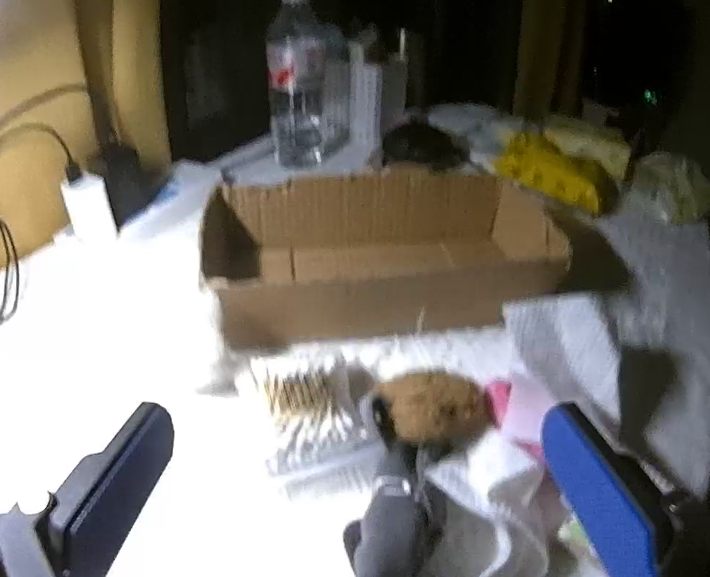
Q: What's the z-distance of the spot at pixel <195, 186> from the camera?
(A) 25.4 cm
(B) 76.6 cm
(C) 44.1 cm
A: (C)
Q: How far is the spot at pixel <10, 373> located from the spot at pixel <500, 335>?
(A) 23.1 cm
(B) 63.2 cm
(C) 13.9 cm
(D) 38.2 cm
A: (D)
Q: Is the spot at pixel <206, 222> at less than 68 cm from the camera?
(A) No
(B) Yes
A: (B)
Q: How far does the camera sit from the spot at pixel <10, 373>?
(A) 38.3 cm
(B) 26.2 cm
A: (B)
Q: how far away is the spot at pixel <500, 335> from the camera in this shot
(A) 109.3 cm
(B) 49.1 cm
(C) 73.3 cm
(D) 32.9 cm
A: (D)
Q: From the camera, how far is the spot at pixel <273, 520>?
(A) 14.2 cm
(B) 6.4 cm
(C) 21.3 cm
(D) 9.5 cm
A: (C)
